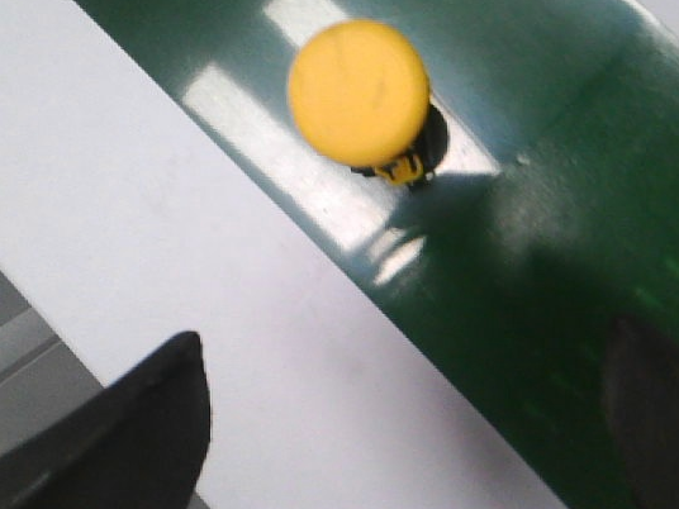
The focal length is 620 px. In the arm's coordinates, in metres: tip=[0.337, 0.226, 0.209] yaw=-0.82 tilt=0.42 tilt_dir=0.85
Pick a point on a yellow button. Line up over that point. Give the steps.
Yellow button: at (359, 77)
Where the gripper would land: (427, 303)
Gap right in the image ≈ -0.014 m
Gap up in the image ≈ 0.063 m
Image right, in the arm's axes = (cos(yaw), sin(yaw)) = (cos(-0.82), sin(-0.82)) = (0.682, -0.731)
Image up, in the arm's axes = (-sin(yaw), cos(yaw)) = (0.731, 0.682)
Move = gap right · image right + gap up · image up = -0.014 · (0.682, -0.731) + 0.063 · (0.731, 0.682) = (0.037, 0.053) m
Goal = tip + move = (0.337, 0.226) + (0.037, 0.053) = (0.374, 0.279) m
Length of the move = √(0.037² + 0.053²) = 0.065 m
Lined up to begin with (within 0.02 m)? 0.065 ≥ 0.02, so no
